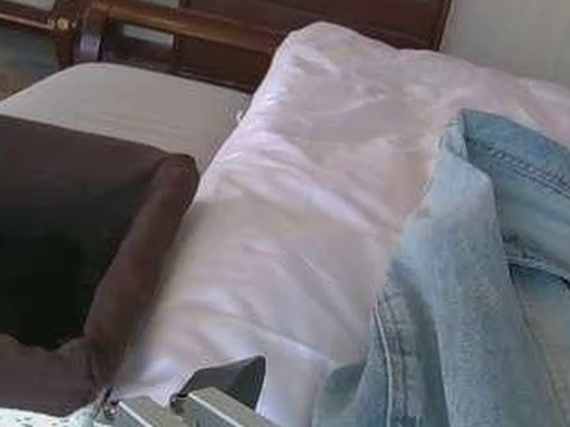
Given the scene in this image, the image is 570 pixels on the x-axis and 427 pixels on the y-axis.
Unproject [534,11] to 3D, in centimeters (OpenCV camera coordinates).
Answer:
(127.4, -103.5, 354.9)

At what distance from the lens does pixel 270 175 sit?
0.706 m

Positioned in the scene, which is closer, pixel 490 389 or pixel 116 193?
pixel 490 389

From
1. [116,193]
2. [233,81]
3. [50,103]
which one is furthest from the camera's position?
[233,81]

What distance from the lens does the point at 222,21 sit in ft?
5.777

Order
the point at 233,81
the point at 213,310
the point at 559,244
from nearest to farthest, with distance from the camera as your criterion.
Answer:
the point at 213,310 → the point at 559,244 → the point at 233,81

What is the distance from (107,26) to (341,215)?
1281 millimetres

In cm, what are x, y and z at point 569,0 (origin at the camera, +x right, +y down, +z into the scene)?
(144.7, -109.0, 351.3)

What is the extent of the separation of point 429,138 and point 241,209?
19.39 inches

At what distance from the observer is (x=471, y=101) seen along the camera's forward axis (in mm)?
1244

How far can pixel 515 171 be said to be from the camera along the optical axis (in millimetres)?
538

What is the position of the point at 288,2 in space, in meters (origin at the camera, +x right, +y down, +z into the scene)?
(0.022, -0.916, 3.155)

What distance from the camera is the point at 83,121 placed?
130.5 cm

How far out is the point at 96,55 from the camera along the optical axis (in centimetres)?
175.3

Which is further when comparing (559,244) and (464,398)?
(559,244)

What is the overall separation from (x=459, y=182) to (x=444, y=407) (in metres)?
0.186

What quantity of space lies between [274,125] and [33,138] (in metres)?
0.319

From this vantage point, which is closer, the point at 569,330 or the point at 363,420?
the point at 363,420

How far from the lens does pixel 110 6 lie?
1752mm

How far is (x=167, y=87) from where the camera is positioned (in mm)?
1616

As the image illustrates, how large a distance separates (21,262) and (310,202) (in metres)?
0.245

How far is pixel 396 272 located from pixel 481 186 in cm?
8.4

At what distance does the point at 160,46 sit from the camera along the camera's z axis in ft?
11.362
